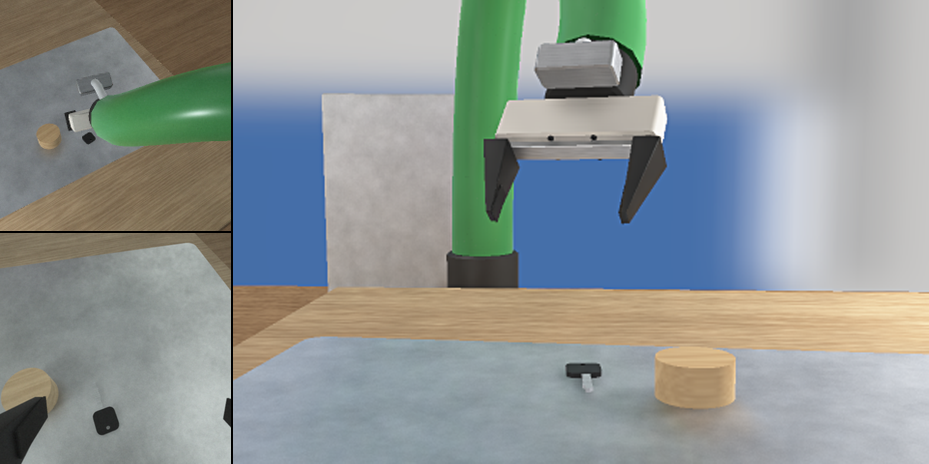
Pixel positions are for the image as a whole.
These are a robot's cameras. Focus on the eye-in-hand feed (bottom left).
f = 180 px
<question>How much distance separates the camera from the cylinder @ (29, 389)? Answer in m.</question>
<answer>0.187</answer>
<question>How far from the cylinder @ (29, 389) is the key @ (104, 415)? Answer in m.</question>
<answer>0.084</answer>
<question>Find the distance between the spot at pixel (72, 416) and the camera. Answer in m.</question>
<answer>0.196</answer>
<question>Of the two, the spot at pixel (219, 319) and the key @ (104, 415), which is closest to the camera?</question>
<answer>key @ (104, 415)</answer>
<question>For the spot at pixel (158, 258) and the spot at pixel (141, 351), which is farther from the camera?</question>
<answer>spot at pixel (158, 258)</answer>
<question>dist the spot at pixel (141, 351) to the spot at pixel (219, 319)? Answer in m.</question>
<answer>0.132</answer>
